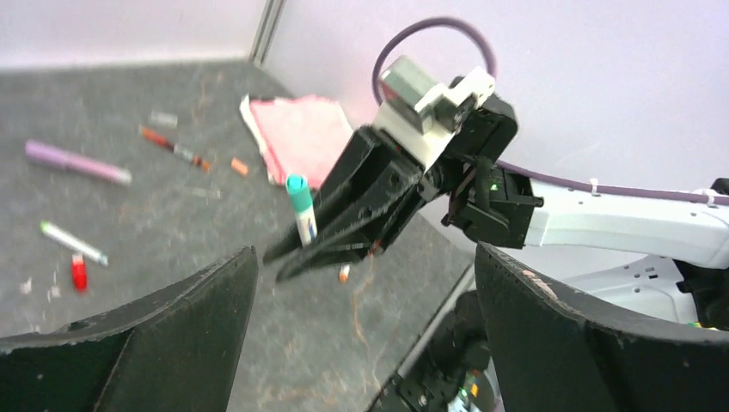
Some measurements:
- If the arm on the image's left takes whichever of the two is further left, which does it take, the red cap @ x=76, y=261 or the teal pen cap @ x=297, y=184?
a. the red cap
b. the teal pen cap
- a.
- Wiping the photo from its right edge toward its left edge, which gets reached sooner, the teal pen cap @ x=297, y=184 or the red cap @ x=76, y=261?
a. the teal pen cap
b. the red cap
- a.
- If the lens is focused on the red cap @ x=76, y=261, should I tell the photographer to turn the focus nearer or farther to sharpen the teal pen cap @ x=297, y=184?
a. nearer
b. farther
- a.
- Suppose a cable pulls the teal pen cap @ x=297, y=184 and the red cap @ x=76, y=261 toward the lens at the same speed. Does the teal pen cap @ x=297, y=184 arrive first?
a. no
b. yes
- b.
